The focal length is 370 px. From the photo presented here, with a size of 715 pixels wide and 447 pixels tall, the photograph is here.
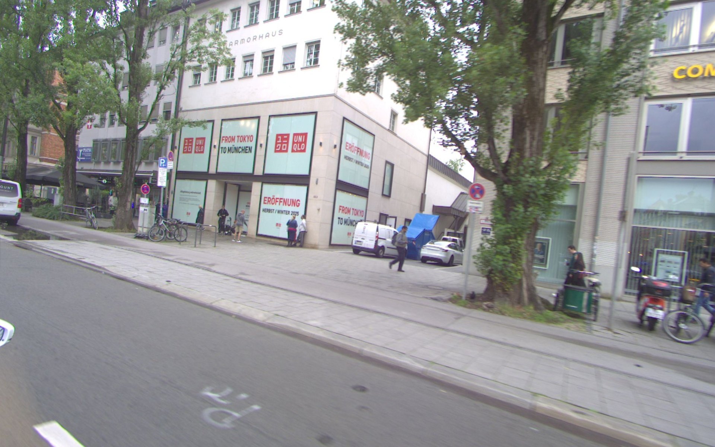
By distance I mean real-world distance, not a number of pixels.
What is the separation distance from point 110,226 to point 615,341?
76.3 feet

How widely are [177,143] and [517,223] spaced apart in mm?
27259

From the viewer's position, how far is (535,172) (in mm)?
8592

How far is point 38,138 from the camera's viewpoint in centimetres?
4141

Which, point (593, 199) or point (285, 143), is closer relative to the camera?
point (593, 199)

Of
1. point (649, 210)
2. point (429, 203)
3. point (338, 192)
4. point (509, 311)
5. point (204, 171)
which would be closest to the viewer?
point (509, 311)

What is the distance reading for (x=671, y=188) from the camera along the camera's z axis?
13.2 meters

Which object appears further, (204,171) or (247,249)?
(204,171)

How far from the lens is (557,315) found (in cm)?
800

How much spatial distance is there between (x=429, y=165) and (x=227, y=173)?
18.0 metres

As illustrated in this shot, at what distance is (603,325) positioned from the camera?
7810 millimetres

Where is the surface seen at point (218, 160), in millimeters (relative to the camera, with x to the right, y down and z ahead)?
(-9724, -4863, 25456)

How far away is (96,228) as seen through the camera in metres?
18.8

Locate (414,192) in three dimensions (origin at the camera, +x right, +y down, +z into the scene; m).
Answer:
(4.71, -3.42, 31.46)

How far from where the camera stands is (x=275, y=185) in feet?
74.4

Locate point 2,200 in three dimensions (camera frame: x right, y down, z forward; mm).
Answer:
(-14808, -1339, 15269)

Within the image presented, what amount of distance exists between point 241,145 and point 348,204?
327 inches

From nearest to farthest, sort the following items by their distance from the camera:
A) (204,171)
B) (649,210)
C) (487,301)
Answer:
(487,301)
(649,210)
(204,171)

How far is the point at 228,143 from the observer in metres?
25.1

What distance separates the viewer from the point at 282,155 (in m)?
22.4

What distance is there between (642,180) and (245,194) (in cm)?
2313

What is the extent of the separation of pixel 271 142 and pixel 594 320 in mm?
19744
